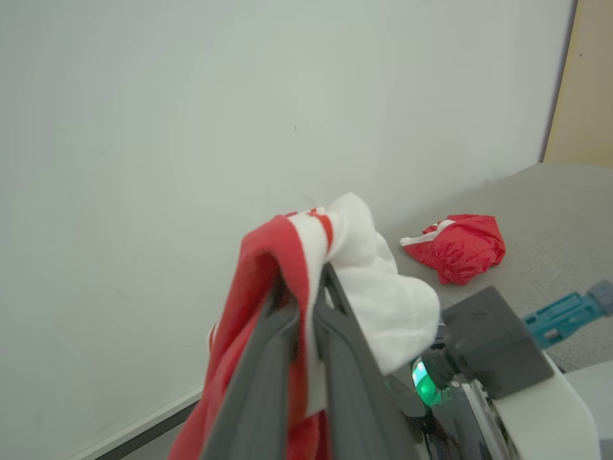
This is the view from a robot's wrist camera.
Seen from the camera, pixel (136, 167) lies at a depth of 48.7 cm.
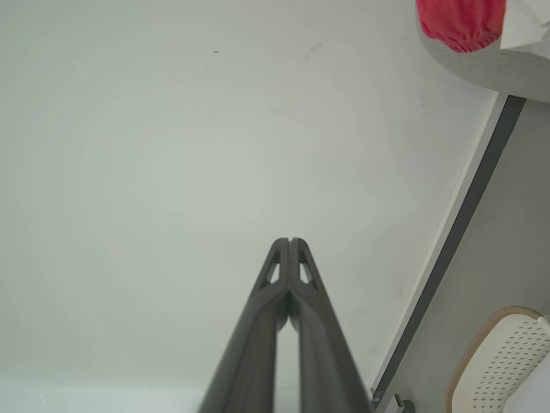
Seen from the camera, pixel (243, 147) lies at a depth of 54.8 cm.
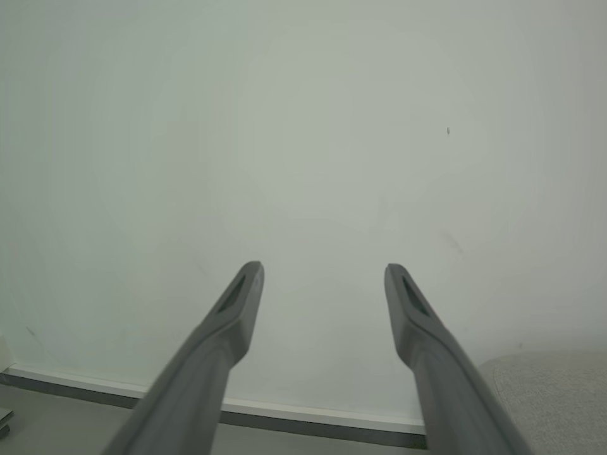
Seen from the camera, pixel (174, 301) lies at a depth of 59.0 cm.
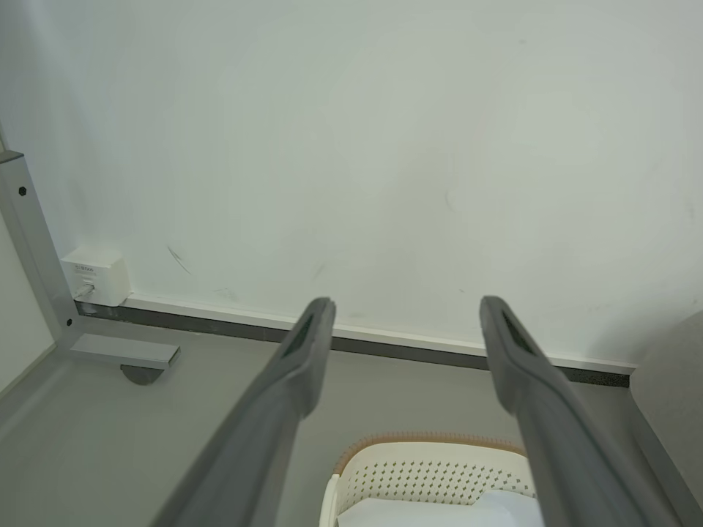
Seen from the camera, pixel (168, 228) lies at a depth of 63.7 cm.
